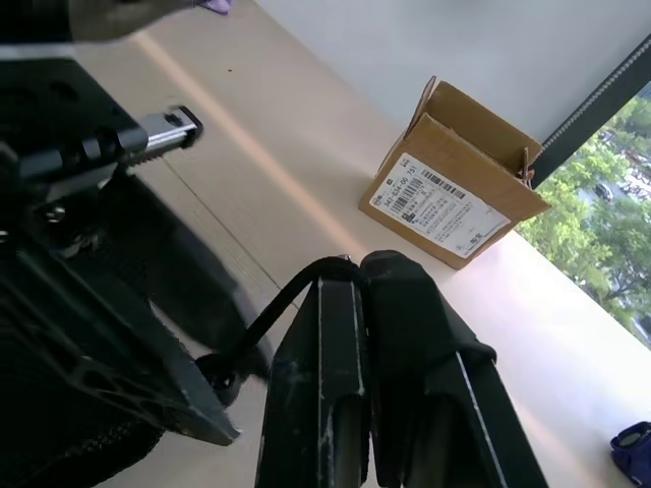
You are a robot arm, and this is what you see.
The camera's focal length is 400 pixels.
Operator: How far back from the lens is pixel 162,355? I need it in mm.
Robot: 92 millimeters.
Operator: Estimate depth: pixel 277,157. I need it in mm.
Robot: 430 millimeters.
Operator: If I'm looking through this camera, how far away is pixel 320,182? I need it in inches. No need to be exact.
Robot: 17 inches.
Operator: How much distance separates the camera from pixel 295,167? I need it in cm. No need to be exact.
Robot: 43 centimeters.
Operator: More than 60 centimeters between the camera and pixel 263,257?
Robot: Nope.
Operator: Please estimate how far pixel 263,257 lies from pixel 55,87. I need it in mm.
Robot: 237 millimeters.
